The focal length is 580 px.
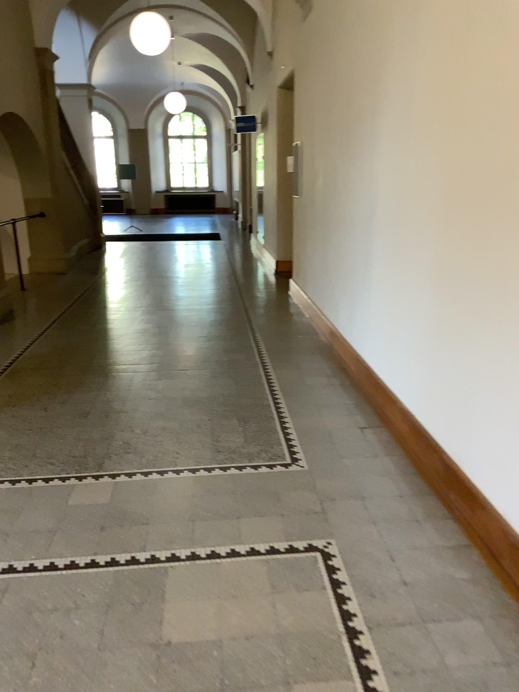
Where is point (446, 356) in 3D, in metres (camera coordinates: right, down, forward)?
(0.88, 0.09, 2.69)

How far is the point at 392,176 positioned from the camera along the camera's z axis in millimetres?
3365

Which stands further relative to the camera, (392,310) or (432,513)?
(392,310)

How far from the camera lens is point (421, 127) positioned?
2.91m

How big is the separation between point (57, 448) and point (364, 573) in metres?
1.90

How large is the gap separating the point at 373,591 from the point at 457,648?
14.0 inches

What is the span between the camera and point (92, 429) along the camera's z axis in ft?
11.5

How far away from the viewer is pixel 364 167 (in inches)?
153

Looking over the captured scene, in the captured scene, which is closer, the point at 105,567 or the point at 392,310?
the point at 105,567

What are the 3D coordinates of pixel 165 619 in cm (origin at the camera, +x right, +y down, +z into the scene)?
(-33, 98, 201)

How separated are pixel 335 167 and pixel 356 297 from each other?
1.26 meters

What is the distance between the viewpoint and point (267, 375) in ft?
14.5

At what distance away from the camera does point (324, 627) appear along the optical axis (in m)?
1.96

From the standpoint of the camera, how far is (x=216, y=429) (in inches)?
138

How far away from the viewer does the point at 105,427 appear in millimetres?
3549

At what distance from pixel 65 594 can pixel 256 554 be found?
748mm

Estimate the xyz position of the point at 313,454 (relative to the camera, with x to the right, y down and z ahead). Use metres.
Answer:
(0.31, 0.64, 3.19)

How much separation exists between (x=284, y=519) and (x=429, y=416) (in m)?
0.90

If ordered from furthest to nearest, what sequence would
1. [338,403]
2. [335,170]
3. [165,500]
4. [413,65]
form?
1. [335,170]
2. [338,403]
3. [413,65]
4. [165,500]

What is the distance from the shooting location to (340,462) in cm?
309

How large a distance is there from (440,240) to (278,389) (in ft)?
5.89

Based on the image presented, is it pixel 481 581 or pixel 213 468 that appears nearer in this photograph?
pixel 481 581

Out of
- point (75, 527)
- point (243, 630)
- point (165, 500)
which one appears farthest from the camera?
point (165, 500)
